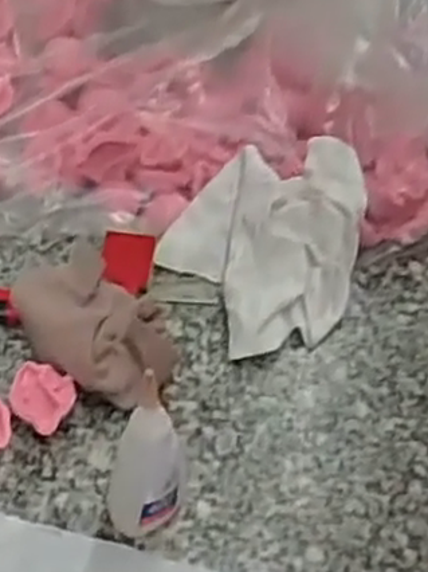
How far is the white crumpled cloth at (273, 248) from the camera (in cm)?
47.2
